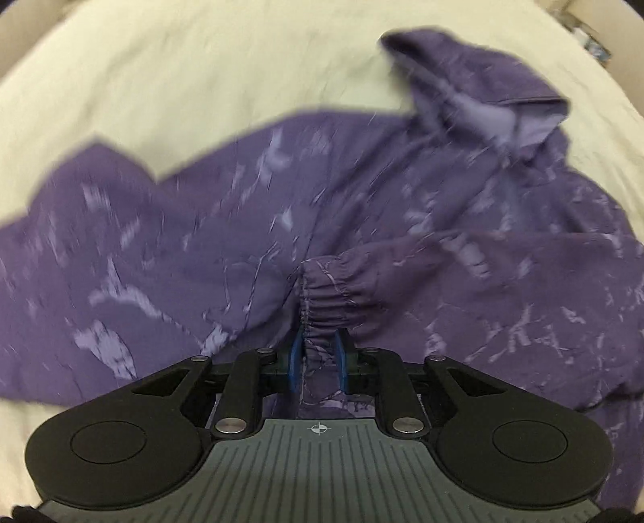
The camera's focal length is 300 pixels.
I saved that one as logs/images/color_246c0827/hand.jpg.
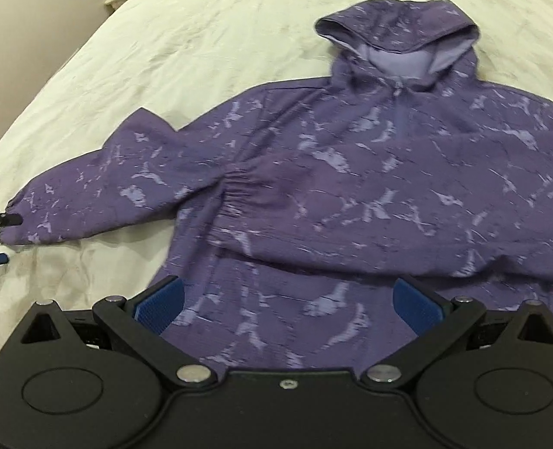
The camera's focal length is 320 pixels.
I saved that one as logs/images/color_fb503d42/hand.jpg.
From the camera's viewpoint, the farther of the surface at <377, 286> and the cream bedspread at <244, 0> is the cream bedspread at <244, 0>.
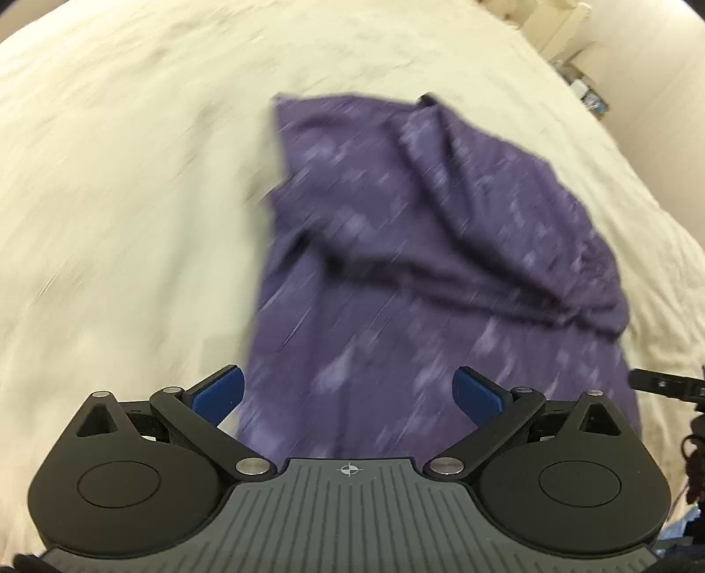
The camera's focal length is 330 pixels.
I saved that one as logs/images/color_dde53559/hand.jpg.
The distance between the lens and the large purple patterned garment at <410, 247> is 200 mm.
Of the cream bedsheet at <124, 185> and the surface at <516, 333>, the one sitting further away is the surface at <516, 333>.
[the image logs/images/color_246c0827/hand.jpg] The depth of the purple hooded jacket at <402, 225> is 181 mm.
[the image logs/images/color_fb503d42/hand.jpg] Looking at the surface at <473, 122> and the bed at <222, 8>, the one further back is the bed at <222, 8>.
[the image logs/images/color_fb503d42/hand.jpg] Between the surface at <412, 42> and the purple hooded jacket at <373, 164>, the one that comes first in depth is the purple hooded jacket at <373, 164>.
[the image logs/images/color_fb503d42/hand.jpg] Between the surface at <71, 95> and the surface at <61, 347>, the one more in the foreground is the surface at <61, 347>.
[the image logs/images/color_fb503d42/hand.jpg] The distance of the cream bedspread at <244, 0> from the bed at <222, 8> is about 51 mm.
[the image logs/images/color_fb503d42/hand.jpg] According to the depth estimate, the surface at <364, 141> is 313 mm from the camera.
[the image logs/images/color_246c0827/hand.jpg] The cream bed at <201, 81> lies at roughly 221 mm from the camera.
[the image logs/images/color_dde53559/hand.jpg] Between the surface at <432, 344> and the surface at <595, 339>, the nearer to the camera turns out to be the surface at <432, 344>.
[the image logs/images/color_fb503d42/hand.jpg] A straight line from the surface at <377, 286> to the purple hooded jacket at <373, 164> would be 122 mm long.
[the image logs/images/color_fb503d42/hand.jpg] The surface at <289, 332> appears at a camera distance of 235 mm.
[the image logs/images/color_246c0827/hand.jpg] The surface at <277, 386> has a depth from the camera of 92 mm.
